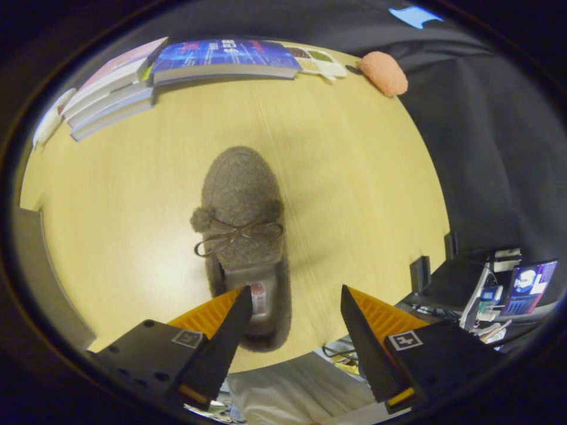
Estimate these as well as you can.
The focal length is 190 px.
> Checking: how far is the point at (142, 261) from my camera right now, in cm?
The depth is 17.7 centimetres.
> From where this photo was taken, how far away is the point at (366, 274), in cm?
The camera is 26.8 centimetres from the point at (366, 274).
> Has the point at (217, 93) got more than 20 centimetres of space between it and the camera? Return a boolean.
True
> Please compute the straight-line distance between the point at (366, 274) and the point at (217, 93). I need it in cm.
I get 41.7 centimetres.
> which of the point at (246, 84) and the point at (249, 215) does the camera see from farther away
It would be the point at (246, 84).
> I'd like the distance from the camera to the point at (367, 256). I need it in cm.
It's about 27.2 centimetres away.
